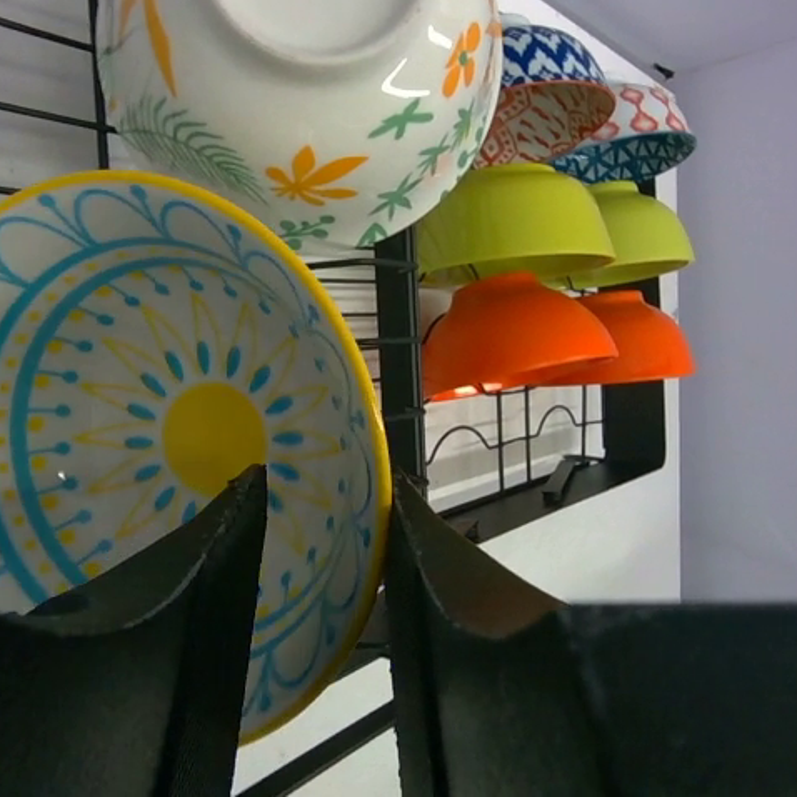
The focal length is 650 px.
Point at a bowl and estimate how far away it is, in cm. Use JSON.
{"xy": [332, 114], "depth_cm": 15.1}
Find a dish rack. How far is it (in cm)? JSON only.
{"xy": [617, 421], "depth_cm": 53.0}
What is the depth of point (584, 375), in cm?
41.5
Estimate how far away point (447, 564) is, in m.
0.090
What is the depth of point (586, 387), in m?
0.534
